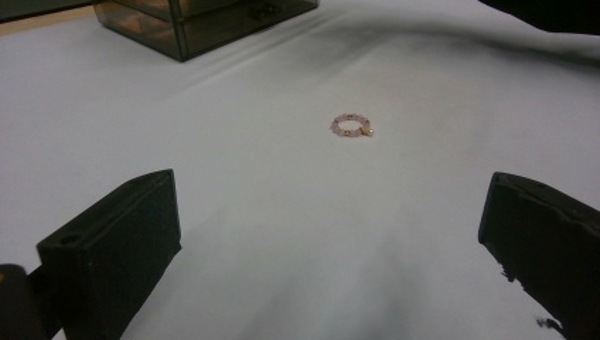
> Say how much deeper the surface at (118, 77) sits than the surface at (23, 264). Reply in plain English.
by 129 mm
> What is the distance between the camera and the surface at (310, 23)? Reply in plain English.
Roughly 375 mm.
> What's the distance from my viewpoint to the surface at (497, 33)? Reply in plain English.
Approximately 395 mm.
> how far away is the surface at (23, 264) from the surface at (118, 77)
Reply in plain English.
About 178 mm, straight-line.
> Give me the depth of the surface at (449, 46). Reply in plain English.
Its depth is about 354 mm.
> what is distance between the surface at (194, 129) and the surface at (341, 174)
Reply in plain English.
The distance is about 106 mm.
